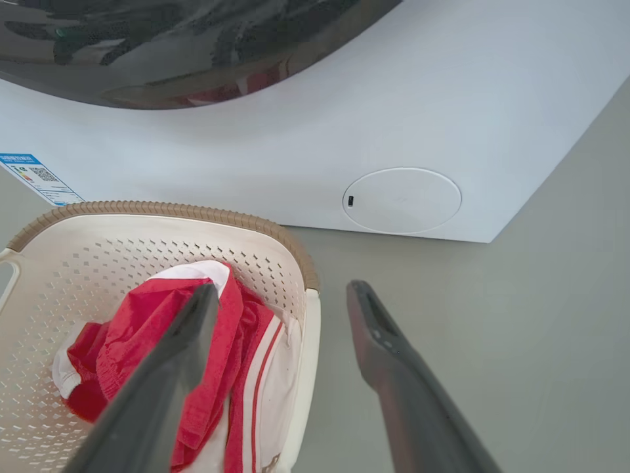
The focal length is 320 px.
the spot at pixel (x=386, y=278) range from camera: 36.4 cm
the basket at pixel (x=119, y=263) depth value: 32.8 cm
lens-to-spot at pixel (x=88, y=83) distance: 19.9 cm
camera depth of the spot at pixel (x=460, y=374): 30.5 cm
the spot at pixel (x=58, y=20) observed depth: 16.8 cm
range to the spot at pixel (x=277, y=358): 29.8 cm
